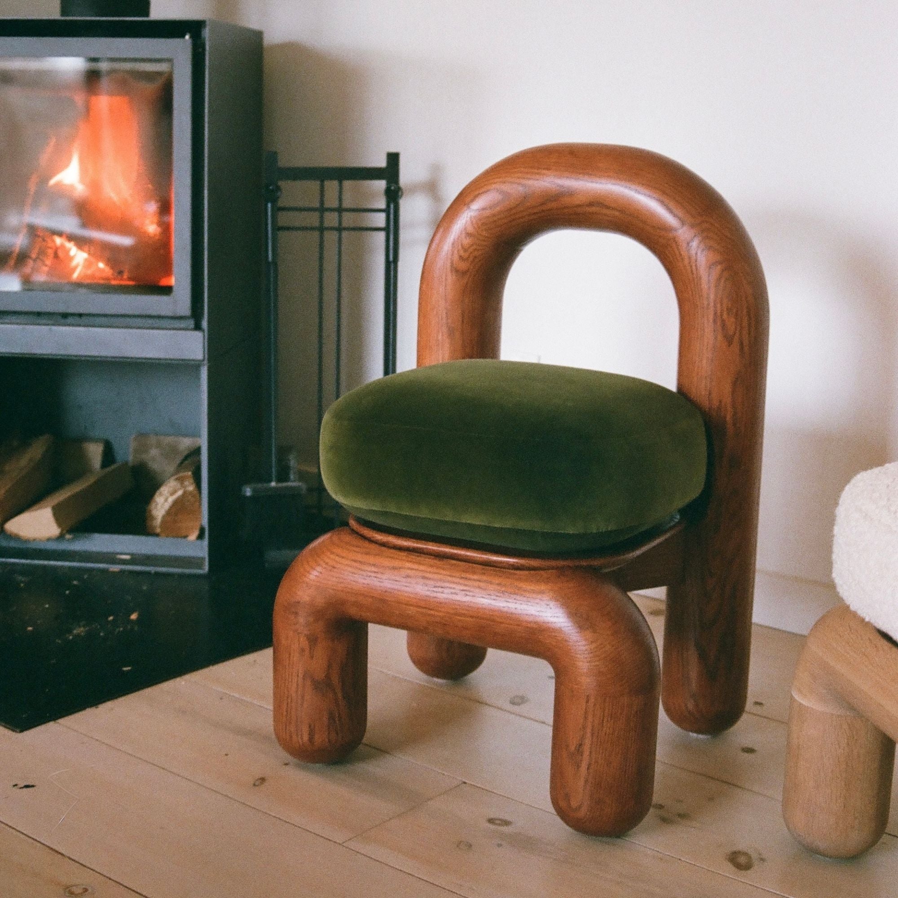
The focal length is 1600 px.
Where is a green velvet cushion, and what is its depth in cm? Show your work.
Position in the image: (514, 453)
Endpoints: (320, 448), (706, 459)
Apparent span = sqrt((706 - 320)**2 + (459 - 448)**2) = 386 px
Actual span ~ 41.4 cm
Distance from the camera = focal length * actual span / apparent span = 1600 * 41.4 / 386 = 171.6 cm
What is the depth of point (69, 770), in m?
1.86
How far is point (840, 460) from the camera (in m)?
2.32
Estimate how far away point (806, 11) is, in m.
2.26
